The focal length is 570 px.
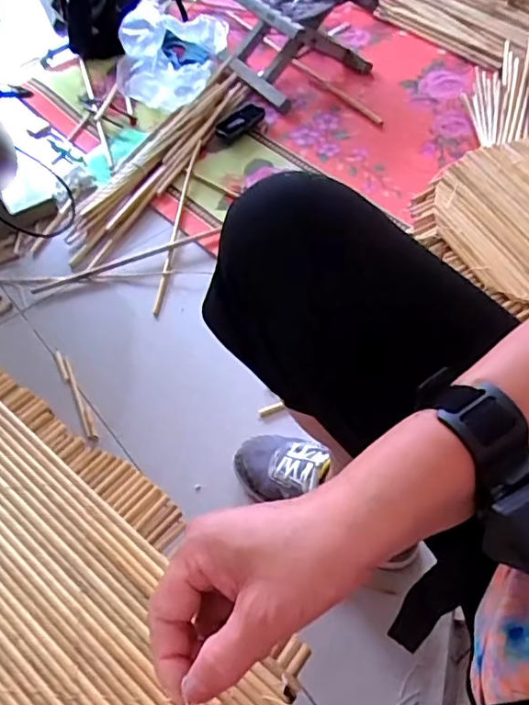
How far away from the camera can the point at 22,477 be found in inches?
20.47

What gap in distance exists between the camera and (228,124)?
3.723 feet

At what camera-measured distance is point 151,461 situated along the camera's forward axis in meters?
0.802

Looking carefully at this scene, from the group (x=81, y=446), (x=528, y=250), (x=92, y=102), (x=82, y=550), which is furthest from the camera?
(x=92, y=102)

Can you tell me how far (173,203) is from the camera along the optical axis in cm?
105.6

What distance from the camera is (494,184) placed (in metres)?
0.890

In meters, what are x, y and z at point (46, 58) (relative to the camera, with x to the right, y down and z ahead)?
(-0.482, -0.648, 1.311)

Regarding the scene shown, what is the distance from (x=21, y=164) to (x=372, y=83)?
71.6cm

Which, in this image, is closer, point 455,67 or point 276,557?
point 276,557

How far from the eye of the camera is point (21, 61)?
51.86 inches

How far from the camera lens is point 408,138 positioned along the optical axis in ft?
3.744

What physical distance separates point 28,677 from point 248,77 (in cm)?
113.1

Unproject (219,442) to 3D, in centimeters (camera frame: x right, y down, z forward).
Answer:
(-6.5, 13.0, 81.9)

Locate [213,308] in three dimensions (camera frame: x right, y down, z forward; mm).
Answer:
(-41, -35, 464)

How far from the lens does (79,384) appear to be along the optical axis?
86.2 cm

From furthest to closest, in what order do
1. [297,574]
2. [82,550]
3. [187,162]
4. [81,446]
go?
[187,162]
[81,446]
[82,550]
[297,574]

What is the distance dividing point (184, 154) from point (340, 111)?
1.076ft

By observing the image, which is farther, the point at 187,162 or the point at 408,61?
the point at 408,61

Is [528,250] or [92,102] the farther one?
[92,102]

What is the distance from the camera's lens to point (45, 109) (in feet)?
3.975

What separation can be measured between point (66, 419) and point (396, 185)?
2.293 feet

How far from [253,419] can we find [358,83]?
0.796 metres

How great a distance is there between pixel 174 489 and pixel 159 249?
0.430m
